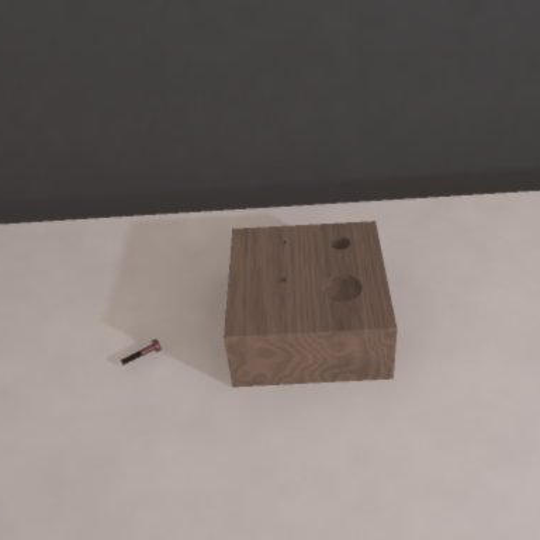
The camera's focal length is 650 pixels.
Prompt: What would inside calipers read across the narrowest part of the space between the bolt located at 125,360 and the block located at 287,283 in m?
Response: 0.06

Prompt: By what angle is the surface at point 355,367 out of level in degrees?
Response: 90

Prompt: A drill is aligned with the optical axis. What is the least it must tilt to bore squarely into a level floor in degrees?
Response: 49

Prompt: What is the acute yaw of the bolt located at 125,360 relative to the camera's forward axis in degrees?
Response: 61

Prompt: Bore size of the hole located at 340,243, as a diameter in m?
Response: 0.02

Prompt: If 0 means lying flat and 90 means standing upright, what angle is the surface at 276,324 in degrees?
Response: 0

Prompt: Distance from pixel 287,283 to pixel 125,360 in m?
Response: 0.15

